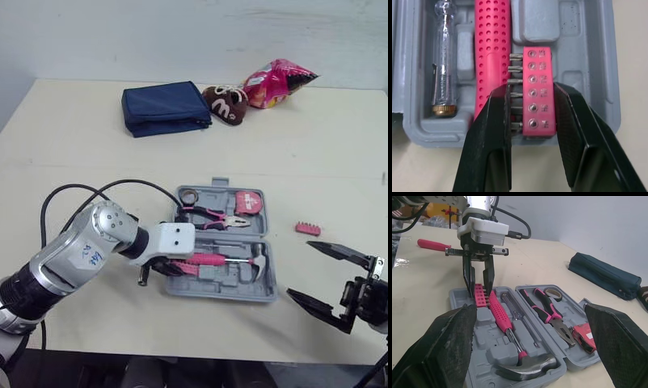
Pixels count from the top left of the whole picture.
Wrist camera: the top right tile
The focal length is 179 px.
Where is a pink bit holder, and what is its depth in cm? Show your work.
Position in the image: (537, 92)
Edges: (539, 47), (539, 136)
Size in the image = 136 - 47 = 89 px
Real size ~ 4.8 cm
Depth = focal length * real size / size in the image = 179 * 4.8 / 89 = 9.7 cm
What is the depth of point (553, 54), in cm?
11.1
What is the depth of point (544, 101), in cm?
9.0
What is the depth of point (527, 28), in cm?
9.9
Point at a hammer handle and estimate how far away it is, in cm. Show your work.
Position in the image: (491, 42)
Edges: (475, 46), (510, 46)
Size in the image = 510 - 475 = 35 px
Real size ~ 2.0 cm
Depth = focal length * real size / size in the image = 179 * 2.0 / 35 = 10.2 cm
